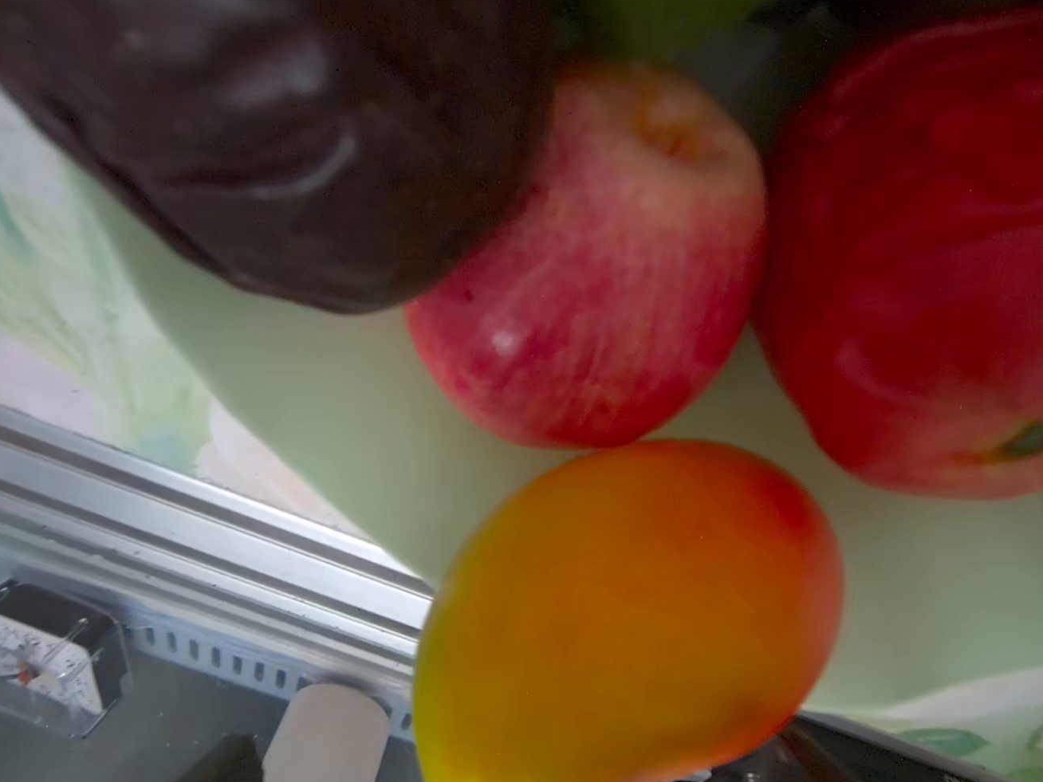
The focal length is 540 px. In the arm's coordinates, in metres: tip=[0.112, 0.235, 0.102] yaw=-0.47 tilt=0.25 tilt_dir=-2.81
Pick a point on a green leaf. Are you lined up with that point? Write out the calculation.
Green leaf: at (954, 741)
Going straight down, the gripper lands at: (556, 446)
Offset right in the picture ≈ 0.176 m
Offset up in the picture ≈ -0.129 m
Picture right, in the arm's axes = (cos(yaw), sin(yaw)) = (cos(-0.47), sin(-0.47)) = (0.892, -0.453)
Picture up, in the arm's axes = (-sin(yaw), cos(yaw)) = (0.453, 0.892)
Move = offset right × picture right + offset up × picture up = 0.176 × (0.892, -0.453) + (-0.129) × (0.453, 0.892) = (0.099, -0.195) m
Target = tip + move = (0.112, 0.235) + (0.099, -0.195) = (0.211, 0.040) m
Distance to move = √(0.099² + (-0.195)²) = 0.219 m
Lined up (within 0.02 m)? 0.219 ≥ 0.02, so no
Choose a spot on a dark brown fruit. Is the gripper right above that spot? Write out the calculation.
Dark brown fruit: at (301, 100)
Going straight down, the gripper lands at: (556, 446)
Offset right in the picture ≈ -0.017 m
Offset up in the picture ≈ 0.092 m
Picture right, in the arm's axes = (cos(yaw), sin(yaw)) = (cos(-0.47), sin(-0.47)) = (0.892, -0.453)
Picture up, in the arm's axes = (-sin(yaw), cos(yaw)) = (0.453, 0.892)
Move = offset right × picture right + offset up × picture up = -0.017 × (0.892, -0.453) + 0.092 × (0.453, 0.892) = (0.027, 0.090) m
Target = tip + move = (0.112, 0.235) + (0.027, 0.090) = (0.139, 0.325) m
Distance to move = √(0.027² + 0.090²) = 0.094 m
Lined up (within 0.02 m)? 0.094 ≥ 0.02, so no
